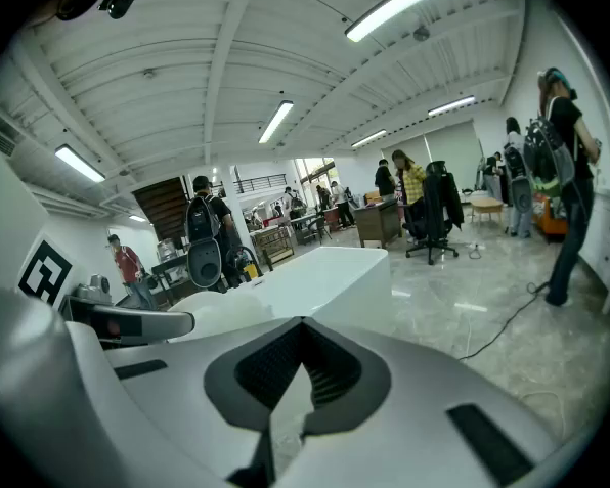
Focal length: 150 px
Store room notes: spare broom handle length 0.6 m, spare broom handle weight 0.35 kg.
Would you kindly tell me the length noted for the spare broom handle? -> 0.6 m
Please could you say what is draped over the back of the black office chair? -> A dark jacket
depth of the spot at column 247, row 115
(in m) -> about 2.12 m
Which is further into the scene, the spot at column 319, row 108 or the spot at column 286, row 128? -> the spot at column 286, row 128
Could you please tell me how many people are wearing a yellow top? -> One person
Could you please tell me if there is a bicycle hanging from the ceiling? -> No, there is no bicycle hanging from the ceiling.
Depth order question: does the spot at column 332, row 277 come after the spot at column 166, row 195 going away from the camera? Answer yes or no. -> no
